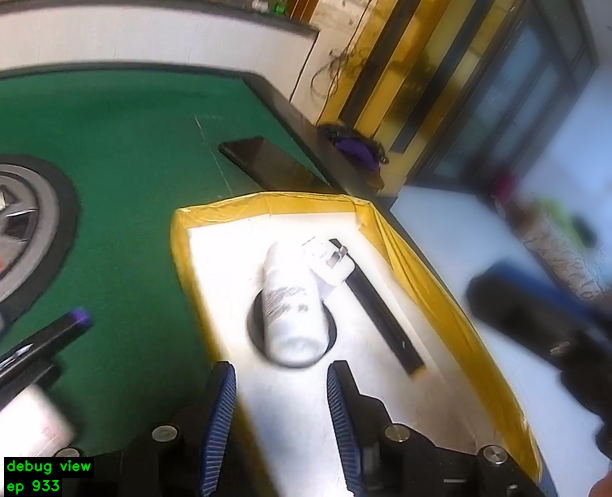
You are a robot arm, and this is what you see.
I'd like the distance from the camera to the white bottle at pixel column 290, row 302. 189 mm
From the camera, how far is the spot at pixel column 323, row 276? 254 mm
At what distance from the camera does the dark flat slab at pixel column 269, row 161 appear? 386 mm
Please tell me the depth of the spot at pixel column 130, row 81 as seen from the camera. 447 mm
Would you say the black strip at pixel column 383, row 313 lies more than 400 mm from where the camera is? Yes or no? no
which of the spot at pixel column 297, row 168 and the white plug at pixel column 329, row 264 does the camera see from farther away the spot at pixel column 297, row 168
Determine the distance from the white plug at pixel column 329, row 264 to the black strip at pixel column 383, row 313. 64 mm
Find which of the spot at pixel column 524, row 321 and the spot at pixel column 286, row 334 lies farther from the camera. the spot at pixel column 286, row 334
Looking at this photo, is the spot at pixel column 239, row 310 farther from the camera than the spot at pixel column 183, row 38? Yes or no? no
